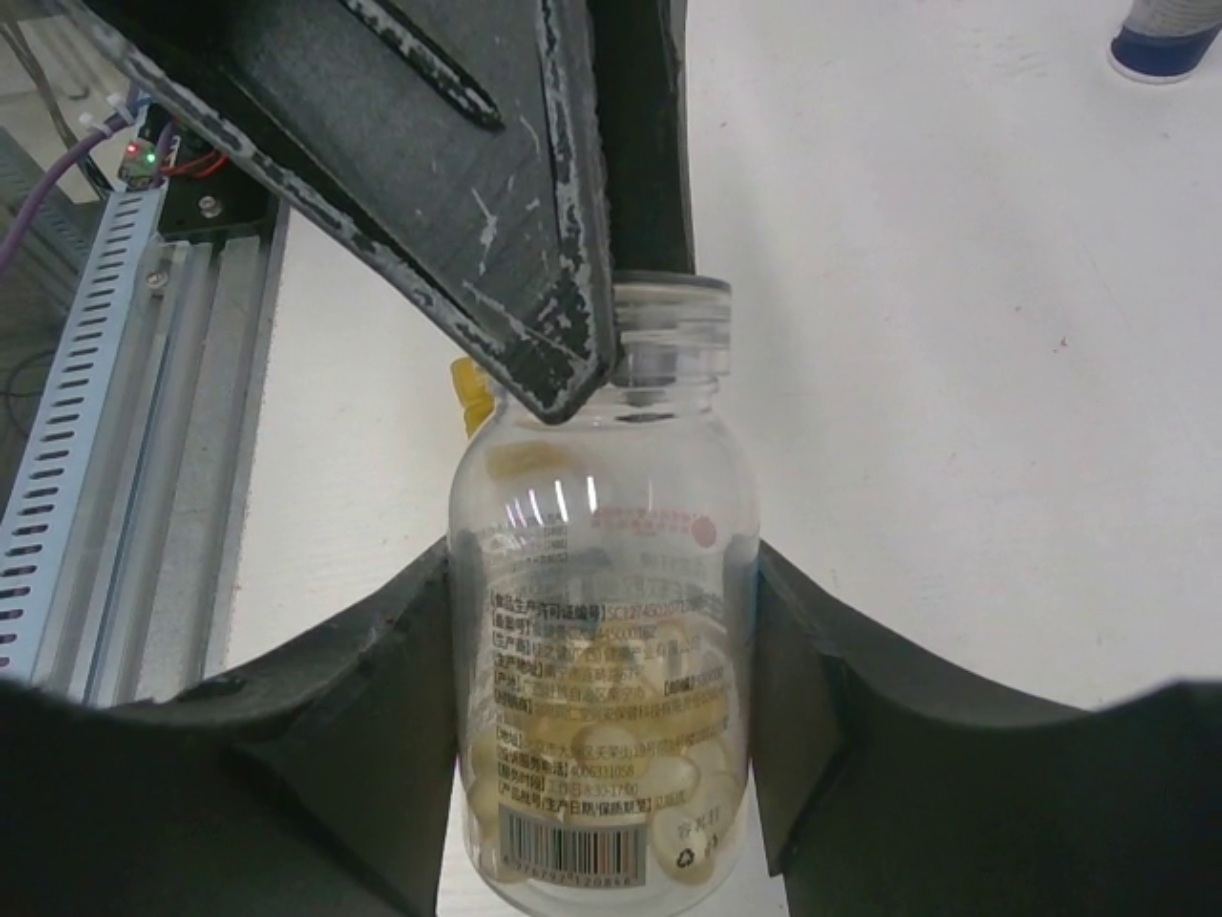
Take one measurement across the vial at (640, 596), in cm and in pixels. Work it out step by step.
Physical span ≈ 4.8 cm
Edge pixels: (453, 596), (753, 596)
Apparent span = 753 − 453 = 300 px
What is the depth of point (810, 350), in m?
0.376
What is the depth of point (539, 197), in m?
0.089
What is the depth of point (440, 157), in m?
0.091
